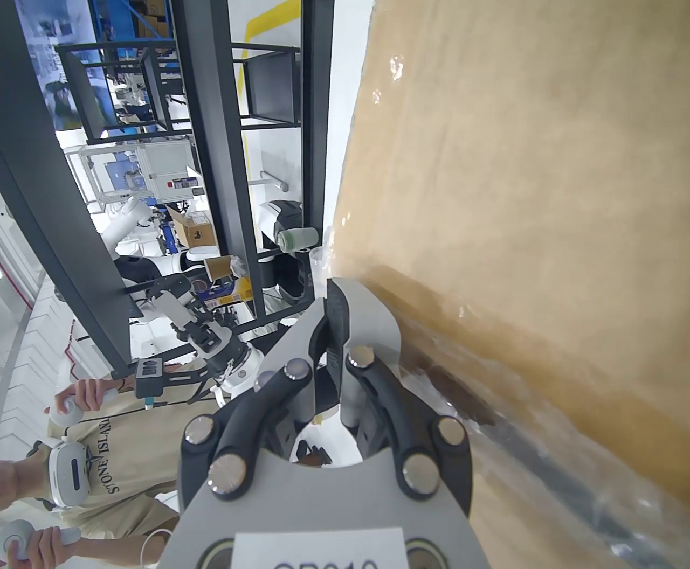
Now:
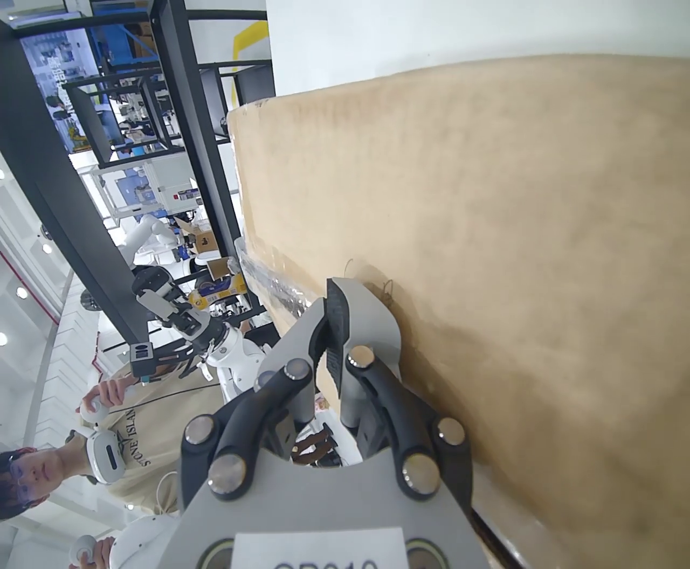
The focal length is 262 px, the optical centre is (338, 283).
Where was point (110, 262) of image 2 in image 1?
[90, 251]
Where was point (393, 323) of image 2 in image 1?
moved
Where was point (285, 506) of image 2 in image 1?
on the gripper
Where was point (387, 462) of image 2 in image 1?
on the gripper
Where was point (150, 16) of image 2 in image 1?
out of view
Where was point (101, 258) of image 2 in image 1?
[79, 251]
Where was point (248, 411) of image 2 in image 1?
on the gripper
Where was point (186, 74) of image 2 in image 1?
[210, 31]
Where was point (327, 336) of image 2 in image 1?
on the gripper
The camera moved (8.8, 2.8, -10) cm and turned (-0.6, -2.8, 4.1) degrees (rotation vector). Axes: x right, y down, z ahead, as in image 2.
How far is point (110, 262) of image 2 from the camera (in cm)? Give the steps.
Match in image 1: (90, 251)
Lens distortion: too large to triangulate
Depth by eye ≈ 70.0 cm
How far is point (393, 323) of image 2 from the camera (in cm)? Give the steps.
Match in image 1: it moved, so can't triangulate
Depth by eye ≈ 9.5 cm
